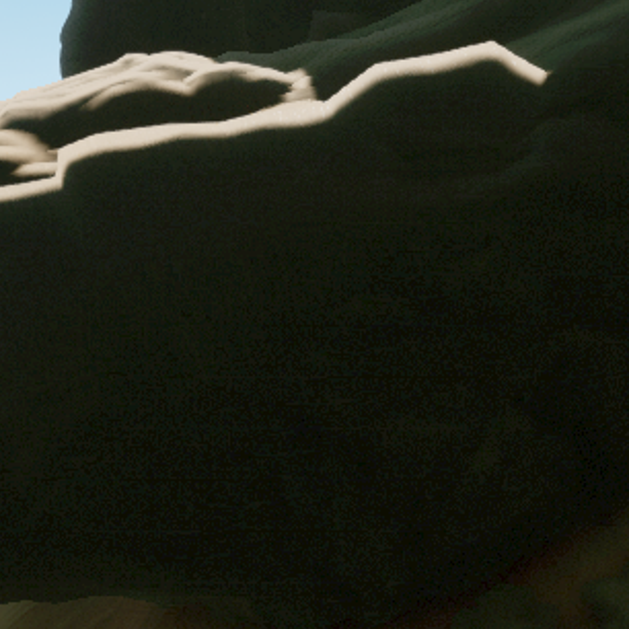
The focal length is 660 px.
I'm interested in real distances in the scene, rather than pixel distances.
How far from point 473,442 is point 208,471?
11.4 feet

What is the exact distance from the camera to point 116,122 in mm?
10249

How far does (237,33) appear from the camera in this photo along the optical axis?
25706mm

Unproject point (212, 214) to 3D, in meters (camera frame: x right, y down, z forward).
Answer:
(-1.13, -1.18, 7.74)

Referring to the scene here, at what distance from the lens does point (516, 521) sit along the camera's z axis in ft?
31.0

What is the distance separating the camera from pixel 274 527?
905cm

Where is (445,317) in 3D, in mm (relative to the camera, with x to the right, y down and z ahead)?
(1714, 21, 8410)

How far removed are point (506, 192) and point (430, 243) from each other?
1128mm

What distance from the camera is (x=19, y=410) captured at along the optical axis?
8523 mm

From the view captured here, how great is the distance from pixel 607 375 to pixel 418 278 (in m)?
3.54

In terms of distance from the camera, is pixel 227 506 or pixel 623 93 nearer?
pixel 623 93

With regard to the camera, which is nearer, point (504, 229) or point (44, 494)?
point (504, 229)

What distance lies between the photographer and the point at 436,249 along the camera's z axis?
26.3 feet

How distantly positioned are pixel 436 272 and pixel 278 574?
459 centimetres

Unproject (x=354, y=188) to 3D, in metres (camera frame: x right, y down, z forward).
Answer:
(0.47, -1.44, 7.32)

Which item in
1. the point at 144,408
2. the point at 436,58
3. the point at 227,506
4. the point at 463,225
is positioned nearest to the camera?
the point at 436,58

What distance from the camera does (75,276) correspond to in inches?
331

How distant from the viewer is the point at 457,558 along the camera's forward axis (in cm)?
934

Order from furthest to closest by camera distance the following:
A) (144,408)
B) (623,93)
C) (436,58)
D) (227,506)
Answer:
(227,506) > (144,408) > (623,93) > (436,58)

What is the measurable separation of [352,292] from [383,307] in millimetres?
409

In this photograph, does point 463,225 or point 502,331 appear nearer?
point 463,225

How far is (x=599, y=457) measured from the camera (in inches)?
385

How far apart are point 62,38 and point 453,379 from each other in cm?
2501
